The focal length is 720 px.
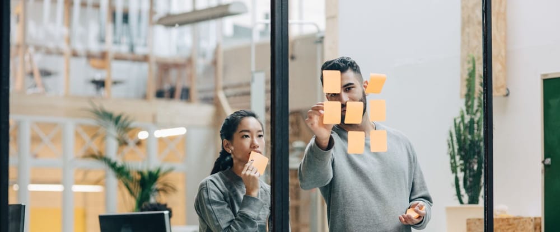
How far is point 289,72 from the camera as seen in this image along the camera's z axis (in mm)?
3279

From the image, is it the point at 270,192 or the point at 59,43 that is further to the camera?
the point at 59,43

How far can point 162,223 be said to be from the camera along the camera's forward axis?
12.0 feet

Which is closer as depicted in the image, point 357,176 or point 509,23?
point 357,176

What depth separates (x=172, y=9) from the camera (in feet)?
15.5

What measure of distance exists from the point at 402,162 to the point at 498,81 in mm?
1196

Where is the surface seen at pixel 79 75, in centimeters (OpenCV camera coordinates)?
(-123, -25, 437)

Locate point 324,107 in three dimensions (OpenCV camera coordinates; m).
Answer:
(0.21, -0.04, 3.33)

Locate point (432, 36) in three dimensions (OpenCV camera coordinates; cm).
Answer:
(78, -41, 368)

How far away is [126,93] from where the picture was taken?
171 inches

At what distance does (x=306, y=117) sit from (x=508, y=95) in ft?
5.41

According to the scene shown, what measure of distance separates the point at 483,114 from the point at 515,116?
585 mm

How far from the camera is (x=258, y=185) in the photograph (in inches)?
124

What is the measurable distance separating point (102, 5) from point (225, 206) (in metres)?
2.06

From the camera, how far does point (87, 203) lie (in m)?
4.00

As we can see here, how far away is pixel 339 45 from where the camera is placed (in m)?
3.45

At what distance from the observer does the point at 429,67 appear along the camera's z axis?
3.65m

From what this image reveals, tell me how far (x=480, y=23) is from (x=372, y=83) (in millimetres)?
805

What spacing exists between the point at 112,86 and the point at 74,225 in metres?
0.88

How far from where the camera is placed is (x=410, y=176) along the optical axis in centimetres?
355
